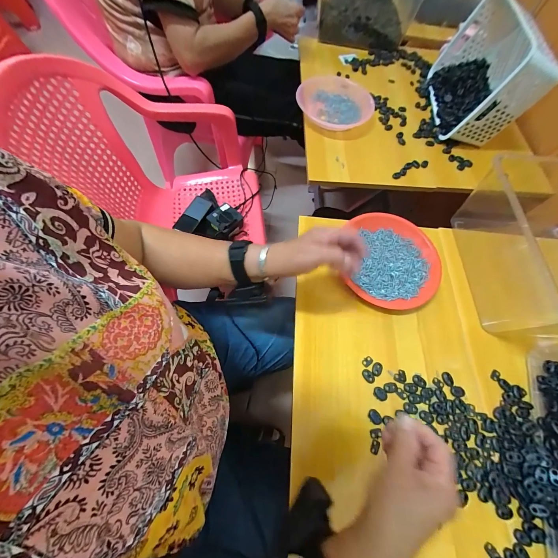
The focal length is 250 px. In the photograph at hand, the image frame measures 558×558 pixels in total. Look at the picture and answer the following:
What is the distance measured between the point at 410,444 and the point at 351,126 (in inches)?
25.21

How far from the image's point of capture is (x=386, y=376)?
1.329ft

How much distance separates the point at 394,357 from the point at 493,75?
747 millimetres

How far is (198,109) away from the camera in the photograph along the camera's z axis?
637 mm

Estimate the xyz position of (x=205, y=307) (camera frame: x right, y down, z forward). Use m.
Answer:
(-0.148, 0.058, 0.510)

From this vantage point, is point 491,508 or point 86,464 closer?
point 86,464

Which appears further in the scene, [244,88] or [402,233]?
[244,88]

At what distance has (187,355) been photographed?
288 mm

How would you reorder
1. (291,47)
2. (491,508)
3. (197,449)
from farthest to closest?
(291,47)
(491,508)
(197,449)

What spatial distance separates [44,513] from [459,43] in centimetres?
109.5

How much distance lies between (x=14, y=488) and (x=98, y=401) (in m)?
0.05

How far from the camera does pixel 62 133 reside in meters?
0.48

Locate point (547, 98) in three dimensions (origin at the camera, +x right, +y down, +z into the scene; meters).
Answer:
(0.703, -0.474, 0.665)

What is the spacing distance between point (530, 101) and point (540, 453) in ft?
2.17

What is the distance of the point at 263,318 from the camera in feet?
1.67

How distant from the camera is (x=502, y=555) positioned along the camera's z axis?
0.33m

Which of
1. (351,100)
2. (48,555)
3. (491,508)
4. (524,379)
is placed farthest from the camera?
(351,100)

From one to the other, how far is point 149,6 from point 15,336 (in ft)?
2.58

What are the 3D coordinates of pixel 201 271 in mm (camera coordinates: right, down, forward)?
(-106, -10, 345)

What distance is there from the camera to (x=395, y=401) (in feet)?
1.27

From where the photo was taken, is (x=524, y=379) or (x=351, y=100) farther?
(x=351, y=100)

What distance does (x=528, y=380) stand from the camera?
0.41 m

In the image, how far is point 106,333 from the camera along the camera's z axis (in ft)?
0.68
